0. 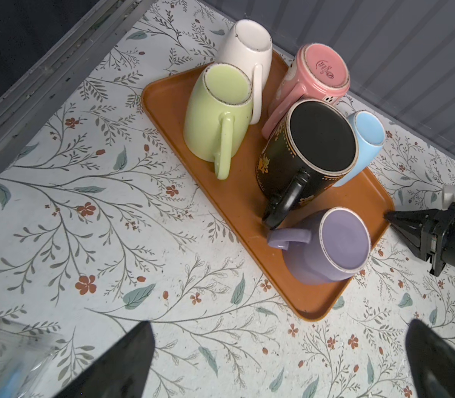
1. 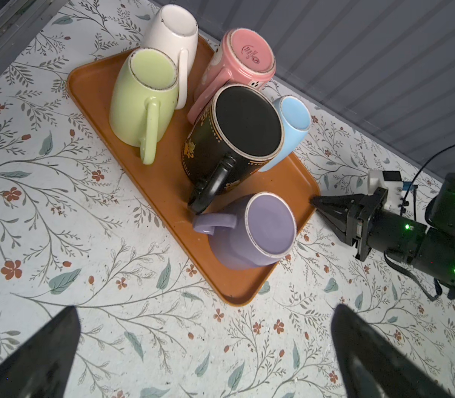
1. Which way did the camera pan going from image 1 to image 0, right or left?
Left.
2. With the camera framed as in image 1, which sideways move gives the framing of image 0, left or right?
Left.
